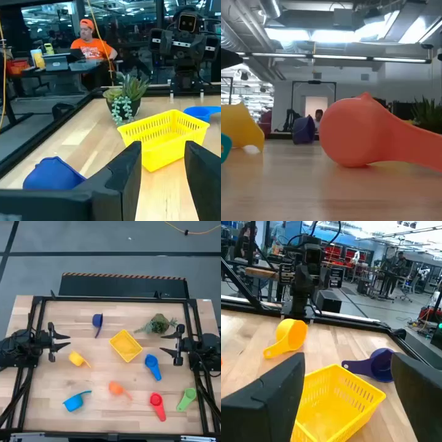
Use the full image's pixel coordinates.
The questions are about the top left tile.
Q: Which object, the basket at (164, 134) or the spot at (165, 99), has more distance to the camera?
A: I'd go with the spot at (165, 99).
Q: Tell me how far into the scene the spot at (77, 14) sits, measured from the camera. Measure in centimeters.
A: That's 355.0 centimeters.
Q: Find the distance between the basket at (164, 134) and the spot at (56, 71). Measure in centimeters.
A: roughly 179.4 centimeters
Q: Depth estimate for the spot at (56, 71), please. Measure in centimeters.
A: The spot at (56, 71) sits about 207.9 centimeters away.
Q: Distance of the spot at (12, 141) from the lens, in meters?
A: Depth: 2.470 meters.
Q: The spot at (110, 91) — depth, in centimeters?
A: Maybe 60.4 centimeters.
